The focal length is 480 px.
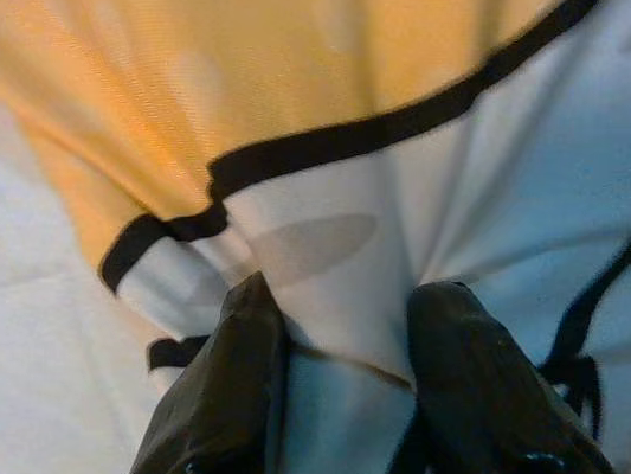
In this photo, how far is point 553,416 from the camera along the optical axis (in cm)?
6.0

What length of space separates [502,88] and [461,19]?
0.014m

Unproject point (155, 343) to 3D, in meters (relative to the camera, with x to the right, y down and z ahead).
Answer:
(-0.035, 0.023, 0.106)

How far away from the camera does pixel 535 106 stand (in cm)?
8.6

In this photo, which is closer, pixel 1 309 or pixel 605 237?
pixel 605 237

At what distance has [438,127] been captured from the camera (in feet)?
0.279

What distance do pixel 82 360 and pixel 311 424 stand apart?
0.069 metres

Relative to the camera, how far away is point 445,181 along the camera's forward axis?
8.8 centimetres

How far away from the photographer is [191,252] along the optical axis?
0.094 metres

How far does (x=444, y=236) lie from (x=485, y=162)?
15mm

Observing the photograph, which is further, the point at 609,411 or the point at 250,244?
the point at 609,411

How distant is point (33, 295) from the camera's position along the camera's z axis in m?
0.115

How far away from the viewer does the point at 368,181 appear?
82 mm

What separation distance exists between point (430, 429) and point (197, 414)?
3.5cm

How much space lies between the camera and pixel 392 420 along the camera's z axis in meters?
0.081

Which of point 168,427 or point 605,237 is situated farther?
point 605,237

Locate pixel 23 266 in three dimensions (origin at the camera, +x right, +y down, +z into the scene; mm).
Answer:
(-67, 7, 111)

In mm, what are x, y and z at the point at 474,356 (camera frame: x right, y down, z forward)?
(23, 17, 69)

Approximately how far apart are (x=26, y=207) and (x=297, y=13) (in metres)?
0.070

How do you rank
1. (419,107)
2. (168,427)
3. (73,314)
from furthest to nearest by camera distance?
(73,314) > (419,107) > (168,427)

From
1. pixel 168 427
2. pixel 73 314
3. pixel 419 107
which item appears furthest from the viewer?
pixel 73 314

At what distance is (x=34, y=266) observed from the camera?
4.37 inches

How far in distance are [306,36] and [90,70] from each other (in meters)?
0.038
